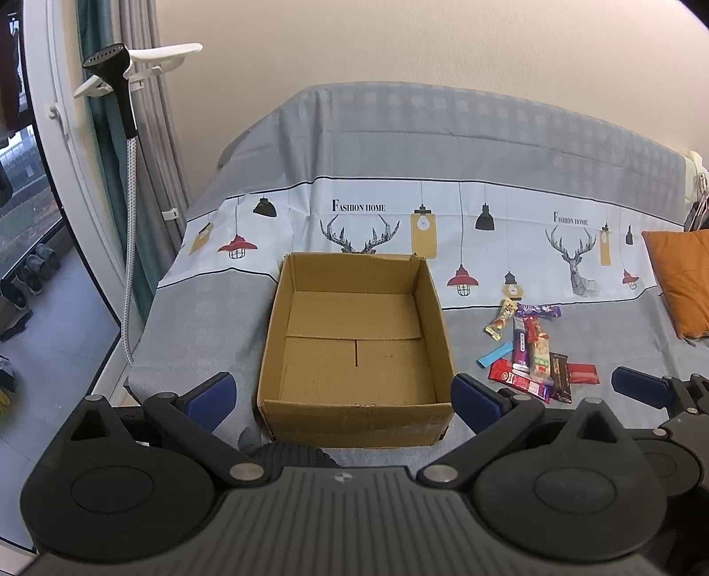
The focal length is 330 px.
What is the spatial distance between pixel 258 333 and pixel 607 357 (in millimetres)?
770

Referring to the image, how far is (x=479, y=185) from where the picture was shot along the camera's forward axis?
2.478 ft

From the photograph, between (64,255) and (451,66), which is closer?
(451,66)

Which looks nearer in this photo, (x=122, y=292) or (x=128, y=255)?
(x=128, y=255)

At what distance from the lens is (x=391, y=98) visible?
729mm

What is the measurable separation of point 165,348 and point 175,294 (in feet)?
0.403

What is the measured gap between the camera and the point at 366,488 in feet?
0.183

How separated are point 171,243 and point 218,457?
1.026 meters

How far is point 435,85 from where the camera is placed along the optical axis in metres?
0.725

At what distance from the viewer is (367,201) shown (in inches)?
30.28

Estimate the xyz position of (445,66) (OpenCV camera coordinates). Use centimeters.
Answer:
(28.1, -66.1, 74.2)

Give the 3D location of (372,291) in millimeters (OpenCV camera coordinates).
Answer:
(54, -13, 718)

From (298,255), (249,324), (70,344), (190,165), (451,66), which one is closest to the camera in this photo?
(249,324)

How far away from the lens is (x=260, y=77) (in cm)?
80.9

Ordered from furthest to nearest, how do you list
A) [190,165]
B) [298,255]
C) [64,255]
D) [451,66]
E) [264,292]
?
[64,255], [190,165], [451,66], [298,255], [264,292]

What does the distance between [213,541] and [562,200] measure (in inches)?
39.72

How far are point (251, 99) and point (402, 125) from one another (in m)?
0.481

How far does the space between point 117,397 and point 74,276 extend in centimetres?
118.8

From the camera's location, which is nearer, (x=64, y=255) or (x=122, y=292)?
(x=122, y=292)

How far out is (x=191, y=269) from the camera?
57.5cm

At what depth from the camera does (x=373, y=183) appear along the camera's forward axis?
2.511 ft

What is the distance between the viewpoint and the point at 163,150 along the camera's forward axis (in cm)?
88.3

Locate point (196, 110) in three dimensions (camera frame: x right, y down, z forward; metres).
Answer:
(-0.501, -0.620, 0.885)
